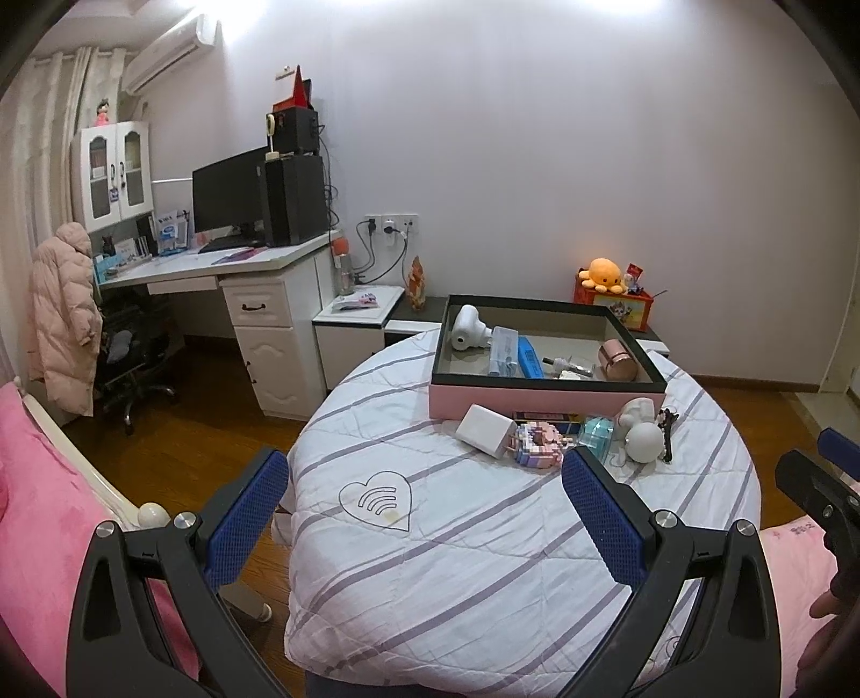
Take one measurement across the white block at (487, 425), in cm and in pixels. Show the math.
Actual span ≈ 3.9 cm
Edge pixels: (477, 447), (494, 412)
Apparent span = √((494 − 477)² + (447 − 412)²) = 39 px
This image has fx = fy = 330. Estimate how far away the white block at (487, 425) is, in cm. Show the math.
Depth = focal length × actual span ÷ apparent span = 330 × 3.9 ÷ 39 = 33.0 cm
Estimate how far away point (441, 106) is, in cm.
111.8
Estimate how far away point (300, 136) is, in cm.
105.2
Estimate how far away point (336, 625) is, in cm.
17.9
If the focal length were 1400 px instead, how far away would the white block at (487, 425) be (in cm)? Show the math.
Depth = focal length × actual span ÷ apparent span = 1400 × 3.9 ÷ 39 = 140.0 cm
